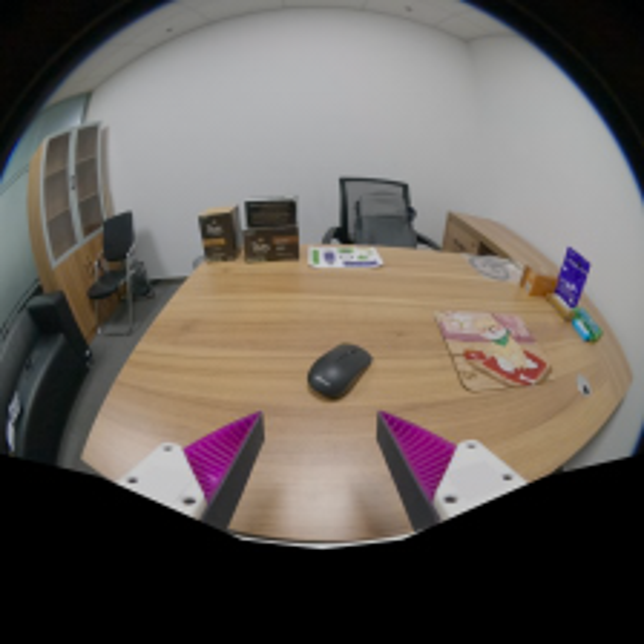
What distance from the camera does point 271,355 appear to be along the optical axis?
1.287 ft

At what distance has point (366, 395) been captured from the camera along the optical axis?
1.094ft

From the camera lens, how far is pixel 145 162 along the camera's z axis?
137.0 cm

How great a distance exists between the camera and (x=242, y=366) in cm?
37.0

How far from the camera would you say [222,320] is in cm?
46.0

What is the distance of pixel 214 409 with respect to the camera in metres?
0.303

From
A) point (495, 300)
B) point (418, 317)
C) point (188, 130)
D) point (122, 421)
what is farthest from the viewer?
point (188, 130)

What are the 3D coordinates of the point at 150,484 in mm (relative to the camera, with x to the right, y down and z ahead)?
(-64, 61, 60)

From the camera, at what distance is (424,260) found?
0.697 meters

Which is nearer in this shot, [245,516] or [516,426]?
[245,516]

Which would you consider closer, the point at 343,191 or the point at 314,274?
the point at 314,274

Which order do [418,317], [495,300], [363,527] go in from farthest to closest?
[495,300] → [418,317] → [363,527]

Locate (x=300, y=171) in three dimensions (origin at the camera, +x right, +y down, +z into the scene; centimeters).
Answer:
(-15.5, -105.6, 154.9)

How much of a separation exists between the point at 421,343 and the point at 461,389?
0.371 feet

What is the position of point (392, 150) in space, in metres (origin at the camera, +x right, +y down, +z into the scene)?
(0.494, -1.199, 1.428)

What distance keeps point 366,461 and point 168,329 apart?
16.69 inches

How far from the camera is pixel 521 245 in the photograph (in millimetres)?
984

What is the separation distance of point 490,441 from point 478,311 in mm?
326

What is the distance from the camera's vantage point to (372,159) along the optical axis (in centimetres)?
148.2

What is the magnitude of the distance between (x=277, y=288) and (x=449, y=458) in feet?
1.661

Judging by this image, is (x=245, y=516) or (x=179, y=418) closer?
(x=245, y=516)

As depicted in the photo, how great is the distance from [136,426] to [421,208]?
200.2 cm

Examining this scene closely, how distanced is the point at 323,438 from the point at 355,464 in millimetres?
51
